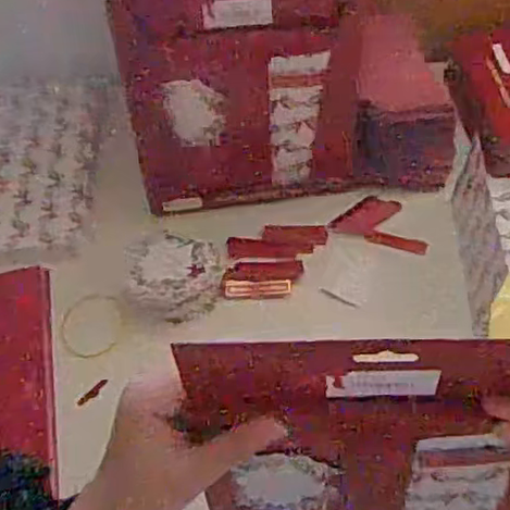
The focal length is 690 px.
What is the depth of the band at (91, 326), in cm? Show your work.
Endpoints: (91, 294), (91, 358)
Physical size ≈ 5.6 cm
Size in pixels = 358 - 294 = 64 px
Depth = focal length * physical size / size in pixels = 690 * 5.6 / 64 = 60.4 cm
